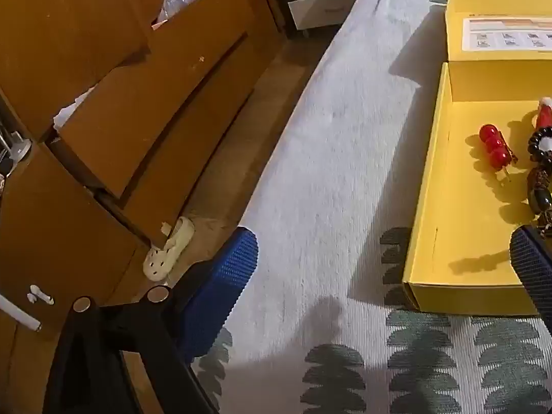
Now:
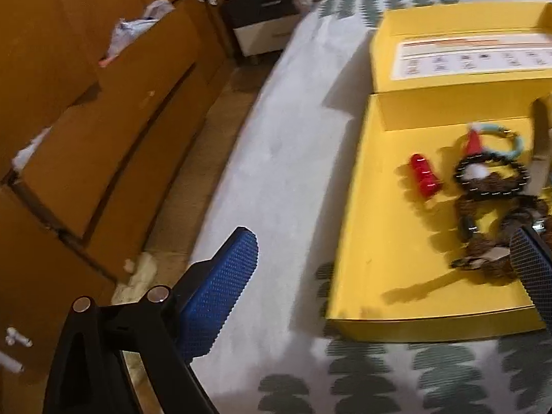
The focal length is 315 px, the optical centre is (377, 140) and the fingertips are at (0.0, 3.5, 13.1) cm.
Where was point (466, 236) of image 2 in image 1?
[540, 208]
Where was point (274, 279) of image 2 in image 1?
[334, 243]
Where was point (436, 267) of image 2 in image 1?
[506, 238]
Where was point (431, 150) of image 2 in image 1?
[502, 123]
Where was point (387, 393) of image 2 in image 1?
[446, 369]
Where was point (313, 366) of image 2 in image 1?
[371, 337]
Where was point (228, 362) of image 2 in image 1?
[274, 330]
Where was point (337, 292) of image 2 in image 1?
[413, 255]
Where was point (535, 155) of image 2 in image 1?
out of view
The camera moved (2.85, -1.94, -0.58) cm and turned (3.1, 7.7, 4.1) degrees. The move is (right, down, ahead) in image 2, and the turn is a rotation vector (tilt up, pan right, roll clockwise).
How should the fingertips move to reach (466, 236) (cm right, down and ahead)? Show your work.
Same point in image 1: (540, 208)
Lens distortion: too large to triangulate
Depth by eye ≈ 22.9 cm
Right of the camera ≈ 7.0 cm
Down from the camera ≈ 7.5 cm
From the fingertips = (right, down, depth) - fingertips = (7.0, 7.5, 22.9) - (0.0, 3.5, 13.1) = (7.0, 4.0, 9.8) cm
Would the fingertips close on that exact spot? no
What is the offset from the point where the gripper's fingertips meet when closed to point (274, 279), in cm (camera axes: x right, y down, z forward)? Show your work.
Same point in image 1: (334, 243)
Lens distortion: too large to triangulate
Depth by eye ≈ 24.6 cm
Right of the camera ≈ -9.0 cm
Down from the camera ≈ 12.2 cm
From the fingertips = (right, down, depth) - fingertips = (-9.0, 12.2, 24.6) - (0.0, 3.5, 13.1) = (-9.0, 8.7, 11.5) cm
Would the fingertips close on that exact spot? no
